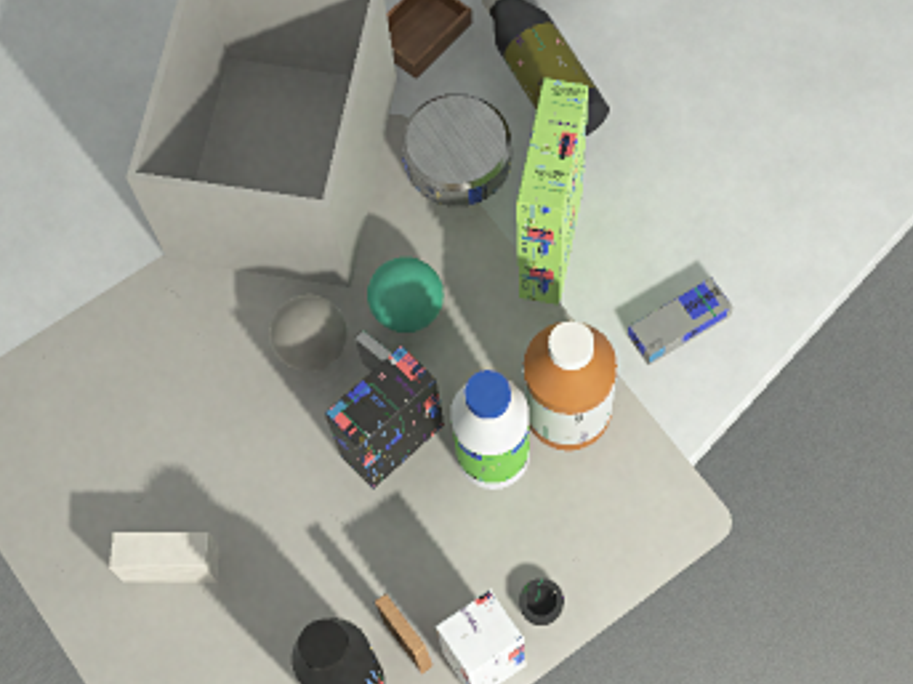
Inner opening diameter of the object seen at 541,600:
0.022 m
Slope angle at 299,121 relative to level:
0 deg
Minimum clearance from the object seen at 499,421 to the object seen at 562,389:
0.007 m
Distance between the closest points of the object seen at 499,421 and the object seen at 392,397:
0.017 m
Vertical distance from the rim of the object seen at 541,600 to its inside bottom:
0.013 m
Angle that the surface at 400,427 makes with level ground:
89 deg
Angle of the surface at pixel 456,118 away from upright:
90 deg
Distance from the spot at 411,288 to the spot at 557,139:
0.163 m
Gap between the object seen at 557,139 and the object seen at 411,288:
0.057 m
